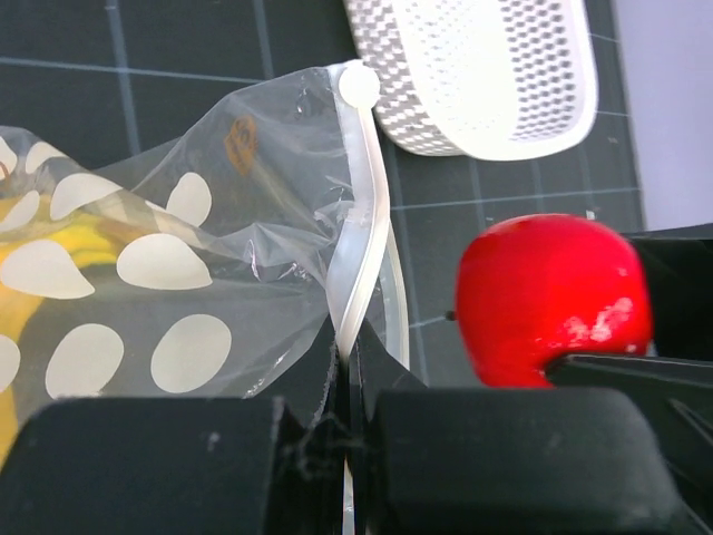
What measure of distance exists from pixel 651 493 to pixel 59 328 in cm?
30.5

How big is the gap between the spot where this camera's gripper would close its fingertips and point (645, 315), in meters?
0.10

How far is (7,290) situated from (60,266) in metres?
0.03

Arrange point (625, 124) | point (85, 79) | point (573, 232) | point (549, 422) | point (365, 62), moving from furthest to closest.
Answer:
point (625, 124)
point (365, 62)
point (85, 79)
point (573, 232)
point (549, 422)

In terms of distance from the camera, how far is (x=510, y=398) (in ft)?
0.11

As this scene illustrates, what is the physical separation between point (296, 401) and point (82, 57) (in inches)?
11.87

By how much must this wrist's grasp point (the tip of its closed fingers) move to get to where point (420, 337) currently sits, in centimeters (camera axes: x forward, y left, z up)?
(25.4, -6.1, -4.4)

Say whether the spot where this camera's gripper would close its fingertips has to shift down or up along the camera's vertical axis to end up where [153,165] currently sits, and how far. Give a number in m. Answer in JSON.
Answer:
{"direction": "up", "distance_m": 0.089}

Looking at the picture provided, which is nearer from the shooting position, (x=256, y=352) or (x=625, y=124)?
(x=256, y=352)

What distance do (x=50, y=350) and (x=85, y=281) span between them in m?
0.04

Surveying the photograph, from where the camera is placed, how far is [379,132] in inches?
15.51

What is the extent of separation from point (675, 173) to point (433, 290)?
0.49 metres

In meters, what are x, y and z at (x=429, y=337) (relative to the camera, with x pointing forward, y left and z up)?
(0.409, -0.067, -0.063)

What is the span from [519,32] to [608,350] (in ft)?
1.38

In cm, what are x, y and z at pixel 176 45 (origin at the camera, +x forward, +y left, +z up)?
(30.6, 12.8, 15.9)

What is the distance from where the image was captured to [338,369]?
9.6 centimetres

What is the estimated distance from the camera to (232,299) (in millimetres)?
301

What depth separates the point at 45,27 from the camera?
0.27 m

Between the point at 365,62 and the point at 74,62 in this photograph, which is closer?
the point at 74,62

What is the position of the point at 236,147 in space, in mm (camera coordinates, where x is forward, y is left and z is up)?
(316, 87, 88)

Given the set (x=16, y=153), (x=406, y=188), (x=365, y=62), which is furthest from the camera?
(x=406, y=188)

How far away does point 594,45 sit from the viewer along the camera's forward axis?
23.46 inches

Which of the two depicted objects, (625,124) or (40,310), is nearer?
(40,310)

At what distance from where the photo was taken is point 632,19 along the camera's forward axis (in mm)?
649

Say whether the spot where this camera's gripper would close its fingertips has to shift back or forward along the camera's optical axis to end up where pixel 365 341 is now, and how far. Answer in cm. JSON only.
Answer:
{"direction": "back", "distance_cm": 3.5}

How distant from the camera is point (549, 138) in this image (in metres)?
0.39

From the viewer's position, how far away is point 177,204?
0.974 ft
